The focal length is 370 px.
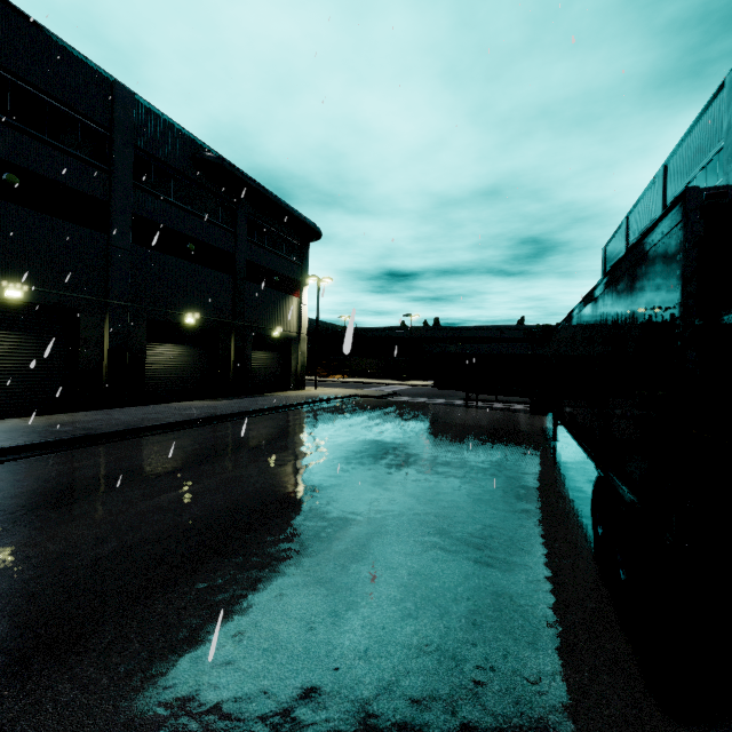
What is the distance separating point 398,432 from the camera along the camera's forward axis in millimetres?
14391

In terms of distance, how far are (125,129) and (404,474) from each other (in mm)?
19929

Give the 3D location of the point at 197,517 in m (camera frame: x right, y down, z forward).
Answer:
(-2.82, 2.53, 6.11)

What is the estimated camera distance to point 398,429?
15172 millimetres

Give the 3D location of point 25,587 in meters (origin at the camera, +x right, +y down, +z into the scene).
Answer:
(-3.85, 2.50, 4.14)

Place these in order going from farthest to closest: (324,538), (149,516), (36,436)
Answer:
1. (36,436)
2. (149,516)
3. (324,538)

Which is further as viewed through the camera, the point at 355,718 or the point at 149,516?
the point at 149,516

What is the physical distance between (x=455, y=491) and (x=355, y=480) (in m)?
2.21

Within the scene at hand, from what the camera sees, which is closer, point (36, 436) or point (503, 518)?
point (503, 518)

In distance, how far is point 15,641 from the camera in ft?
11.0

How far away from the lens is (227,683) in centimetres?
298

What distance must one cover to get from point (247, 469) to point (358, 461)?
288 centimetres

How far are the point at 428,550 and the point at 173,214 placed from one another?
69.9 ft

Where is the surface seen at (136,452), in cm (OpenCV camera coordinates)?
(-640, 241, 1022)

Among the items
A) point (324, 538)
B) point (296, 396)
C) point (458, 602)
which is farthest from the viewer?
point (296, 396)

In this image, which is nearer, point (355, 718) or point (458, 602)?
point (355, 718)

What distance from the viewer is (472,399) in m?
30.6

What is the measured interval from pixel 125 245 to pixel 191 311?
4.79 metres

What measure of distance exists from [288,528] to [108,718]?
3195mm

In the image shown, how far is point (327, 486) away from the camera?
25.7 feet

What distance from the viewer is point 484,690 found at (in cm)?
299

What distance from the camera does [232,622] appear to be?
3678 millimetres

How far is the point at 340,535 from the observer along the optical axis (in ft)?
18.4
